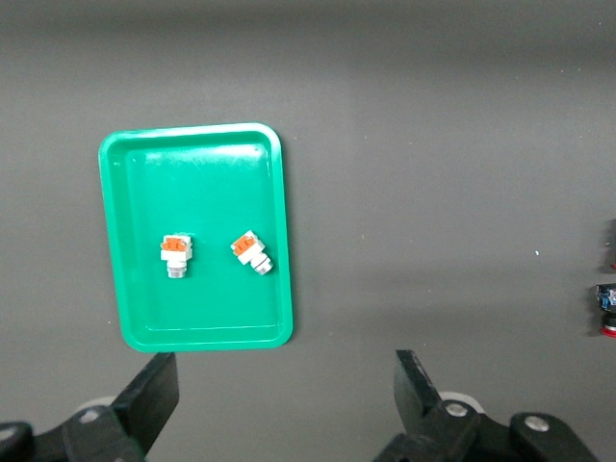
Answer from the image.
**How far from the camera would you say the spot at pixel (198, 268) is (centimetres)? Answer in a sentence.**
The z-distance from the camera to the spot at pixel (198, 268) is 58 cm.

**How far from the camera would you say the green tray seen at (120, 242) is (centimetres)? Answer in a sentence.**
The z-distance from the camera to the green tray seen at (120, 242) is 55 cm.

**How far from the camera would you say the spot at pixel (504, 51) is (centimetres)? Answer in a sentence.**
The z-distance from the camera to the spot at pixel (504, 51) is 52 cm.

